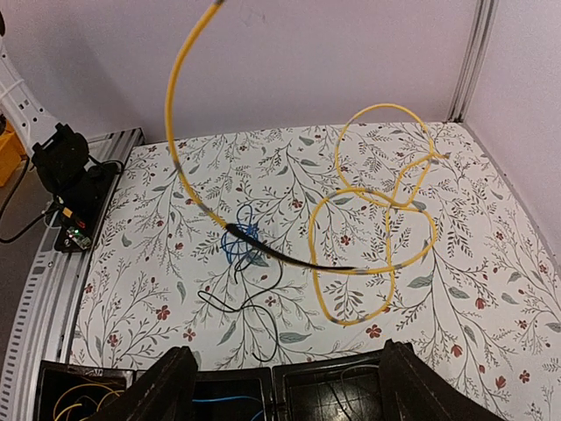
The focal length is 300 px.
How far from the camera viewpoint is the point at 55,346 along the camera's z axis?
0.29 m

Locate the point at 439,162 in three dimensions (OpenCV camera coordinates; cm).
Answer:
(28.2, -8.2, 48.0)

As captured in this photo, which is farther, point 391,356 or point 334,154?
point 334,154

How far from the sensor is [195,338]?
1.015 ft

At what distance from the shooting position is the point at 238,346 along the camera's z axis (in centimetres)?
30.3

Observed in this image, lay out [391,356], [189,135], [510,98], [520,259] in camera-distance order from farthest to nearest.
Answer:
[189,135] → [510,98] → [520,259] → [391,356]

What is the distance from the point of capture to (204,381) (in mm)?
211

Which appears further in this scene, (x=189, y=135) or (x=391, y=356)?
(x=189, y=135)

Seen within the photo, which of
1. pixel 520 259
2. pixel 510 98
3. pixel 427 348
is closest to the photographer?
pixel 427 348

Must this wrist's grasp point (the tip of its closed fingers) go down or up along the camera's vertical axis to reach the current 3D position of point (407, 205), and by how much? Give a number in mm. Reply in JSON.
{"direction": "up", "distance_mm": 57}

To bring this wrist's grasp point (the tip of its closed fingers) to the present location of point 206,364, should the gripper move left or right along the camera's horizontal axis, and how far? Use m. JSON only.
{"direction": "left", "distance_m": 0.083}

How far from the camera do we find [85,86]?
1.659 ft

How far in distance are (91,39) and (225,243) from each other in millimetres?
476

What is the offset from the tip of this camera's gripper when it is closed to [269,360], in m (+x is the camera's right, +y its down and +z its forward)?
(-0.014, 0.110, 0.199)

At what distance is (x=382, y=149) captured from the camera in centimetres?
50.5

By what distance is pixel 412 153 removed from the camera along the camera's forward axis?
49.8 centimetres

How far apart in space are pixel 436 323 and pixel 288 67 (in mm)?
492

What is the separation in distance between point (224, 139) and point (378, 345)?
1.413 feet

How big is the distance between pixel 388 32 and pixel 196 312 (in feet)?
1.86

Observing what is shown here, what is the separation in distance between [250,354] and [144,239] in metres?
0.23

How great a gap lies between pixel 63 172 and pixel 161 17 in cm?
31.5

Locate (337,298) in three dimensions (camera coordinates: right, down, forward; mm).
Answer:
(65, 105, 335)

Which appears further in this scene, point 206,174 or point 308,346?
point 206,174

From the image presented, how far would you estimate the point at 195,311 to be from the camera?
13.05 inches

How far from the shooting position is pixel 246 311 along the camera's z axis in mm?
330

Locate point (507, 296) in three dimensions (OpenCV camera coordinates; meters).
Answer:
(0.303, 0.117, 0.310)

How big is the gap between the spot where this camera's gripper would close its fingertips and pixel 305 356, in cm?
22.7
